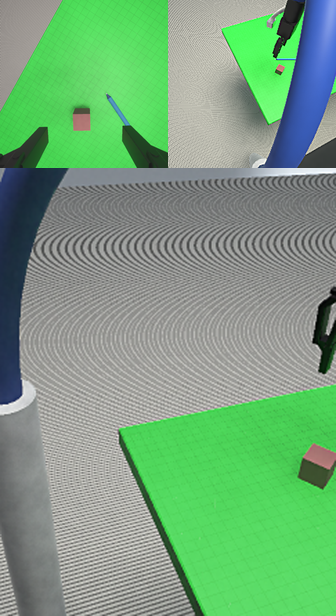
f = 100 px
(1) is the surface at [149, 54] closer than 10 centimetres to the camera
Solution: nope
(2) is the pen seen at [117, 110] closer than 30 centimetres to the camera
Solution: yep
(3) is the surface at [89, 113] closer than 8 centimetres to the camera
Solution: nope
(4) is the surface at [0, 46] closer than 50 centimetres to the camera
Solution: nope
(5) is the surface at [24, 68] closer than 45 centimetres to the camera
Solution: yep
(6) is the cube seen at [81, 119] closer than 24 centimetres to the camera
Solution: yep
